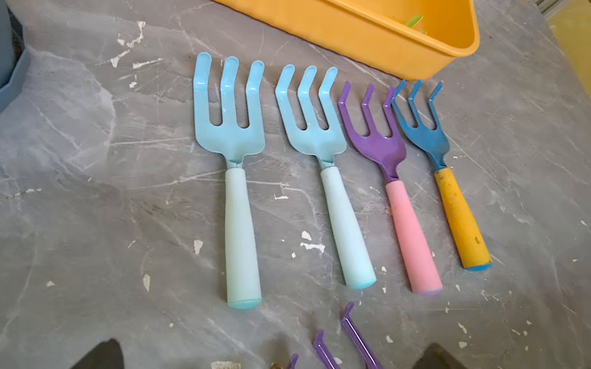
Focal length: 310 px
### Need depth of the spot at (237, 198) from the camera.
Around 25.0 cm.

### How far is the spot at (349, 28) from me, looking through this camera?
Around 34.2 cm.

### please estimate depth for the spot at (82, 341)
Around 18.9 cm.

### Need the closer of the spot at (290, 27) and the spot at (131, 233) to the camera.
The spot at (131, 233).

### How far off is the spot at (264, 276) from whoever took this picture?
Around 25.4 cm.

